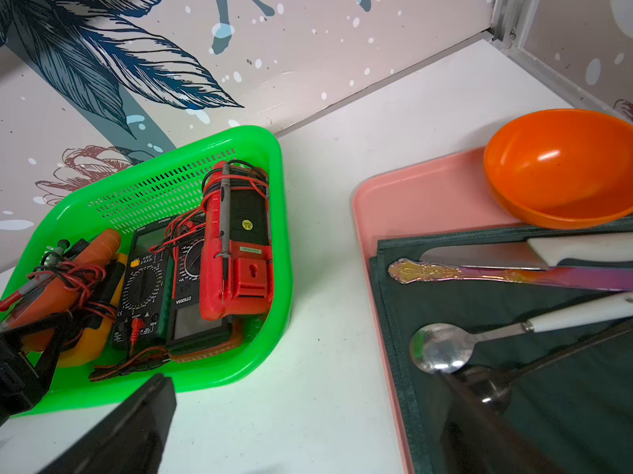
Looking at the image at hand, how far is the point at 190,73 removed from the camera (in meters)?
0.395

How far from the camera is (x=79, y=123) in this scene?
39.7 cm

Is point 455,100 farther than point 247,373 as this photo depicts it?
Yes

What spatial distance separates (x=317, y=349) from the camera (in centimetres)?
27.9

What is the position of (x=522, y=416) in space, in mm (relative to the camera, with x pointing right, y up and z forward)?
(152, -125, 209)

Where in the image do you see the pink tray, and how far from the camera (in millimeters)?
[410,196], 326 millimeters

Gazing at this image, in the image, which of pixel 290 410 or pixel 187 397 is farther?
pixel 187 397

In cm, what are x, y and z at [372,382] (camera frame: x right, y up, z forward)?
(5.2, -12.6, 25.4)

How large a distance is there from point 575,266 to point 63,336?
0.487 meters

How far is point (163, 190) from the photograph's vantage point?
36.7cm

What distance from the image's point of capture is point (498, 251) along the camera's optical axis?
10.52 inches

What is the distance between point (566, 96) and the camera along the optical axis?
1.281ft

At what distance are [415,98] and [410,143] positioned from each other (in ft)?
0.273

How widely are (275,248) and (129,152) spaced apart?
0.400m

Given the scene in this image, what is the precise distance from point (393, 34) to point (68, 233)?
1.898ft

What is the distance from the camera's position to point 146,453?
0.082 m

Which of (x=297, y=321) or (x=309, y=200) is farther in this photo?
(x=309, y=200)

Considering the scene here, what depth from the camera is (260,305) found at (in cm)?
26.4
